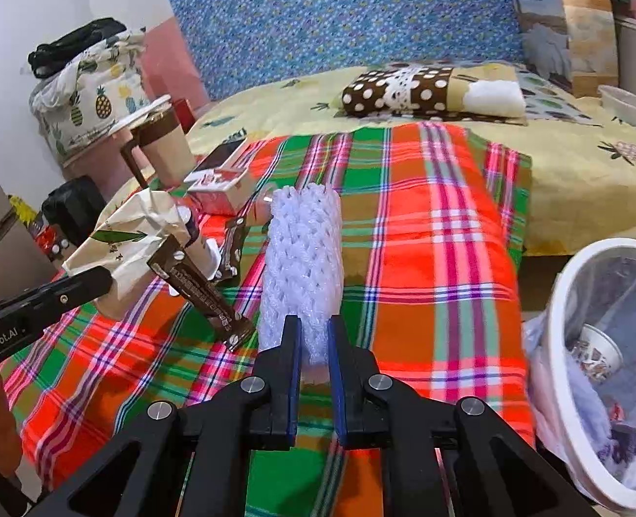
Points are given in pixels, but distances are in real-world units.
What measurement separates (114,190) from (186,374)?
3.935 feet

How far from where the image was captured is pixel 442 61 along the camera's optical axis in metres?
1.03

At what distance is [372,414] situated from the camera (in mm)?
71

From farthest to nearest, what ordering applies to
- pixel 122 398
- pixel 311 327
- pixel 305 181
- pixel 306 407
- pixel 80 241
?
pixel 80 241 > pixel 305 181 > pixel 122 398 > pixel 306 407 > pixel 311 327

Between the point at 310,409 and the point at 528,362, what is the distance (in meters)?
0.14

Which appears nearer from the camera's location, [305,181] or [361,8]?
[305,181]

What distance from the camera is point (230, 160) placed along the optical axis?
461mm

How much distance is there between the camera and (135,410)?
0.17m

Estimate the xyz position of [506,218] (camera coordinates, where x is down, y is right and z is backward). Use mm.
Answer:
(-56, 276, -375)

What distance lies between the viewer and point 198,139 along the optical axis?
961mm

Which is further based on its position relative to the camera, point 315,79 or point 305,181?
point 315,79

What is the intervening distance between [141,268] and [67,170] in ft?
4.55

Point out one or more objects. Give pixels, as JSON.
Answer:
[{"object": "bed", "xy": [561, 161]}]

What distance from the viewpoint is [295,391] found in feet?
0.27

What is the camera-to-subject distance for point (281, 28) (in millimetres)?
1088

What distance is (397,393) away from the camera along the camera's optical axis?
7.4 cm

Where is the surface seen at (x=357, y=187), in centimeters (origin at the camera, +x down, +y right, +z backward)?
(-7.6, 4.3, -31.7)

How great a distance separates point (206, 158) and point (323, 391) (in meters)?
0.47
